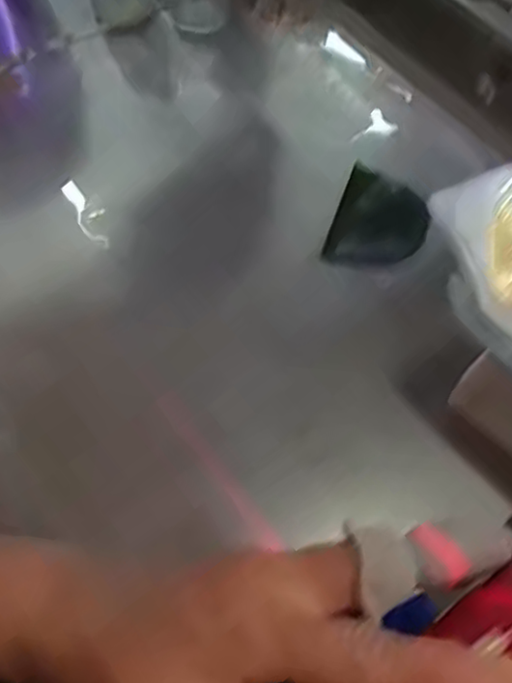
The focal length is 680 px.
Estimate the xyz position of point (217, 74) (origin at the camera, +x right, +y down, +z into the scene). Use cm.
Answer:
(-3.6, -24.8, 62.9)

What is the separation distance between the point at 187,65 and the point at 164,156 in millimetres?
105

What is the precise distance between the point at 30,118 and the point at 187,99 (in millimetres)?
149

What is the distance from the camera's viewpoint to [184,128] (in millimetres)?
669

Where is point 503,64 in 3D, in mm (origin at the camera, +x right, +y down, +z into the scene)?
(183, -206, 510)

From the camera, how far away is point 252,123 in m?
0.69

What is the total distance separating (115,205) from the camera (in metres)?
0.71

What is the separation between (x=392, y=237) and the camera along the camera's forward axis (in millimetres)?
460

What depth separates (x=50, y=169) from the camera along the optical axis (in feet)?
2.10

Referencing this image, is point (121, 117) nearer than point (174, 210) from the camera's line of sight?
Yes

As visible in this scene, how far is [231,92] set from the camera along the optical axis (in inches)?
25.57

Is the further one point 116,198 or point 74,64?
point 116,198

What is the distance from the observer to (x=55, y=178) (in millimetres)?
650

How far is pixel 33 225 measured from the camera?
26.94 inches

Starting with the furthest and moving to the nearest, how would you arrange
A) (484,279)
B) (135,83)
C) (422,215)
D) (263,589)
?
(135,83) > (422,215) > (484,279) > (263,589)

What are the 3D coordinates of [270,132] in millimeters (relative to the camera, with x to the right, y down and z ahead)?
(15, -214, 695)

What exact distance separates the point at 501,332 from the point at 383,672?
19.1cm

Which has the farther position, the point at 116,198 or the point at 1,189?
the point at 116,198

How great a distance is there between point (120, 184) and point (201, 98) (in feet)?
0.40

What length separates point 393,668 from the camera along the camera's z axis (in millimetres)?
200

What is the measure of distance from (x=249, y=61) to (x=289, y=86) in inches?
1.93

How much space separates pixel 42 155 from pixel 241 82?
0.20m

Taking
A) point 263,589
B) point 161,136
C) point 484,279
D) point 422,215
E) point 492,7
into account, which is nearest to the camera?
point 263,589
